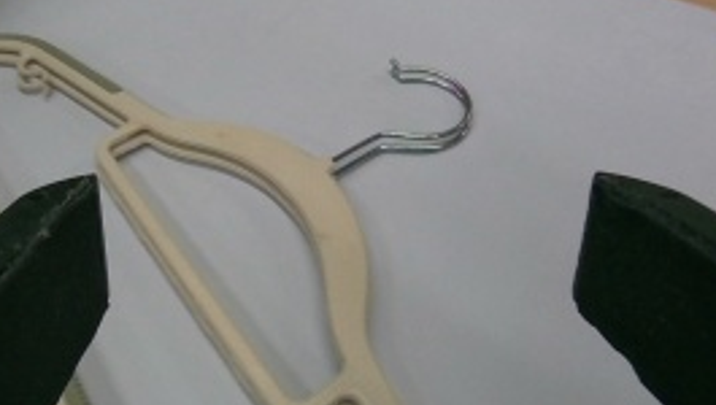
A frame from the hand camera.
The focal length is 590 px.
* **depth of the spot at pixel 628,301:** 95 mm
* **more distant: the spot at pixel 601,301 or the spot at pixel 398,125:** the spot at pixel 398,125
* **the spot at pixel 295,355 camera distance:** 197 mm
* **camera depth of the spot at pixel 333,28:** 308 mm
* **3D distance between the spot at pixel 166,317 and the spot at pixel 628,301:** 157 mm
* **the spot at pixel 703,363 depth estimate:** 83 mm
* **sensor-to-spot at pixel 166,317 distance:** 205 mm
